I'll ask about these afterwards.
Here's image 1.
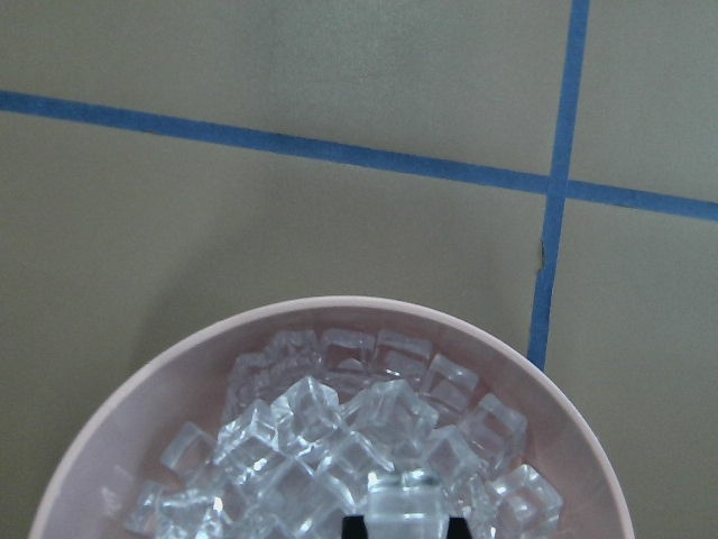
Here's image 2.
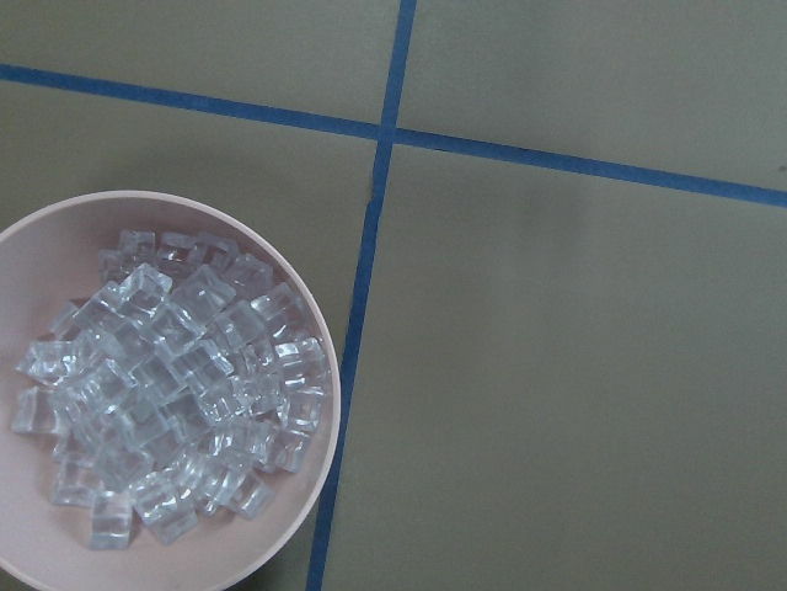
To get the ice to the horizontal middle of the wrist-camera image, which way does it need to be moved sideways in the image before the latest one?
left
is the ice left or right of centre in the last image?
left
